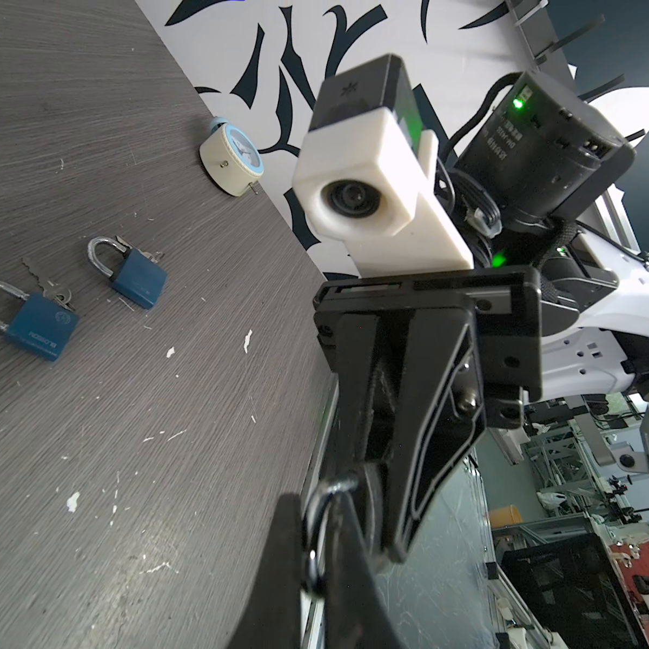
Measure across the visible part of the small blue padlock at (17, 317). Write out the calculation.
Physical size: about 3.2 cm
Endpoints: (7, 338), (29, 294)
Size in the image = sqrt((29 - 7)^2 + (338 - 294)^2) = 49 px
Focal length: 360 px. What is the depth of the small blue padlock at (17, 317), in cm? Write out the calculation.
Depth = focal length * physical size / size in the image = 360 * 3.2 / 49 = 23.5 cm
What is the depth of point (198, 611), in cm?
27.4
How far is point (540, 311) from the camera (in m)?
0.142
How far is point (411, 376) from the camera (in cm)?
13.3
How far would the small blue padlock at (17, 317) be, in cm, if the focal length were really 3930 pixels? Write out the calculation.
Depth = focal length * physical size / size in the image = 3930 * 3.2 / 49 = 256.7 cm
